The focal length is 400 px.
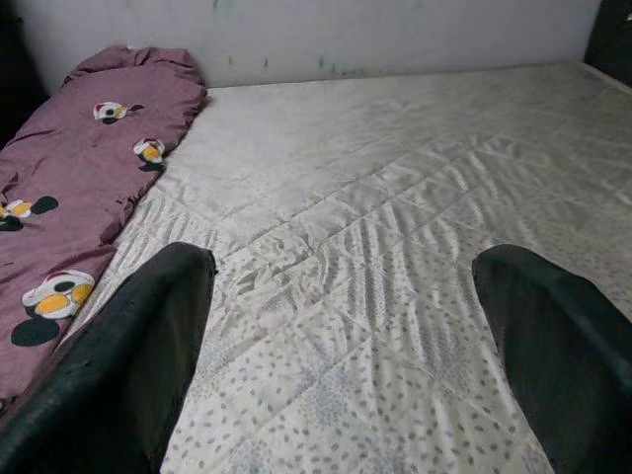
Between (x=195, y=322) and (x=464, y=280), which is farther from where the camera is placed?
(x=464, y=280)

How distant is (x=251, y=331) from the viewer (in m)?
0.55

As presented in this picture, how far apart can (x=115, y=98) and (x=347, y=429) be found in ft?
3.73

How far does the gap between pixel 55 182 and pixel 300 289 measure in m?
0.65

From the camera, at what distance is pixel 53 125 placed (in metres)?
1.09

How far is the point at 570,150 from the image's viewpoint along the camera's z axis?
2.819 ft

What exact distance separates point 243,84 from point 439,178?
2.783 ft

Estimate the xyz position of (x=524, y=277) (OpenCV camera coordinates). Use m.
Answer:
(0.042, 0.009, 0.083)

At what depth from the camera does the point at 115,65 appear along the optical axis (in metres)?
1.26

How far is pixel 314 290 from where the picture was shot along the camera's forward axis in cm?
59.5

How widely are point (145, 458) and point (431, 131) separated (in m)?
1.00

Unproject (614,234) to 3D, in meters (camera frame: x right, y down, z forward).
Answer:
(0.475, 0.004, 0.646)

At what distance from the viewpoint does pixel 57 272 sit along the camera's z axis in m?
0.64

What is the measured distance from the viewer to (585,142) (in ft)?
2.89

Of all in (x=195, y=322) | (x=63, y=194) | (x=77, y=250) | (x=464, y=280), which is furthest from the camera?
(x=63, y=194)

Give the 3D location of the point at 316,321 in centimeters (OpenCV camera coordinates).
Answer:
(-0.2, 12.1, 55.0)

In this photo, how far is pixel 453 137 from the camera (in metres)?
0.94

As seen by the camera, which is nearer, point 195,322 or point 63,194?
point 195,322

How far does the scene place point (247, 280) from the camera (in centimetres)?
62.4

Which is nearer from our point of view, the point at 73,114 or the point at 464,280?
the point at 464,280

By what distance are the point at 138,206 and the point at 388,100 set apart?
28.98 inches

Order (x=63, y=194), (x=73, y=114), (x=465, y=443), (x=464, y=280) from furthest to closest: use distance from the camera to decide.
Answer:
(x=73, y=114) → (x=63, y=194) → (x=464, y=280) → (x=465, y=443)

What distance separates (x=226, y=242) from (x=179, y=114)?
1.893ft
